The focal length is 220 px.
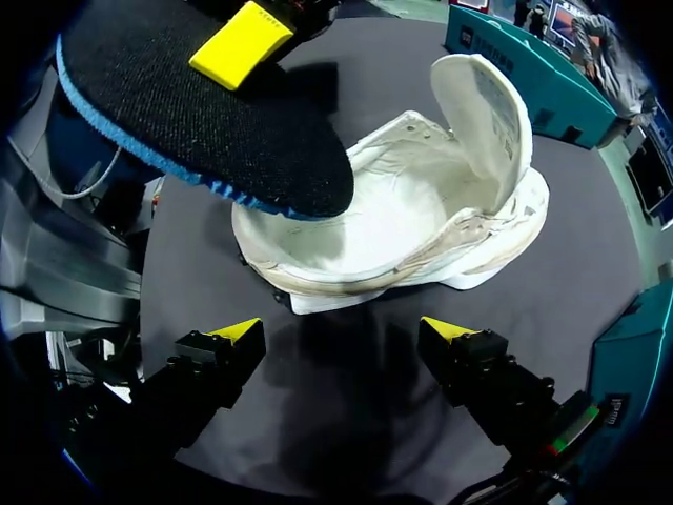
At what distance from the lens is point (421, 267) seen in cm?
10.9

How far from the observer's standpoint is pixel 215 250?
22.1 centimetres

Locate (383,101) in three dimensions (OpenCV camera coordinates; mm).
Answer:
(62, -208, 279)

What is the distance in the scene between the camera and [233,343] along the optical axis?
0.242ft

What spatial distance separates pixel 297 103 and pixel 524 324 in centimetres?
26.4

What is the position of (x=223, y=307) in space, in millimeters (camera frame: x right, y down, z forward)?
(-120, 67, 197)

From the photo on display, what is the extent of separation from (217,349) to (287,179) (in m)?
0.062

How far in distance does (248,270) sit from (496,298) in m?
0.249

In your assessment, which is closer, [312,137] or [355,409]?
[312,137]

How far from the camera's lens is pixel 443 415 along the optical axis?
0.142 m

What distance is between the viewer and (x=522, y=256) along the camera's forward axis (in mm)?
183

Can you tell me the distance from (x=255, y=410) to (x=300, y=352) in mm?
83

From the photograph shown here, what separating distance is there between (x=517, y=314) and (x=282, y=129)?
0.248 metres

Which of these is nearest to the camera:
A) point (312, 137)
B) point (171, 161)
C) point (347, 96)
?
point (171, 161)

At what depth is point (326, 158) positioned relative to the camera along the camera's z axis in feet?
0.282

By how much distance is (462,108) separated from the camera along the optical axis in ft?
0.285

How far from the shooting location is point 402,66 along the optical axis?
321 mm

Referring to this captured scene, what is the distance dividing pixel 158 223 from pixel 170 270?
0.297 feet

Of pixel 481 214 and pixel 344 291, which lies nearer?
pixel 481 214

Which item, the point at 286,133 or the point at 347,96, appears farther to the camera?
the point at 347,96

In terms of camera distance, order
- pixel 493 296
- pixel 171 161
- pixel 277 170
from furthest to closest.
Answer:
pixel 493 296
pixel 277 170
pixel 171 161

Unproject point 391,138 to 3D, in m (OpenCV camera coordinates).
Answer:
(0.032, -0.065, 0.126)

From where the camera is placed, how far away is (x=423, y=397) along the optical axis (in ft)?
0.498
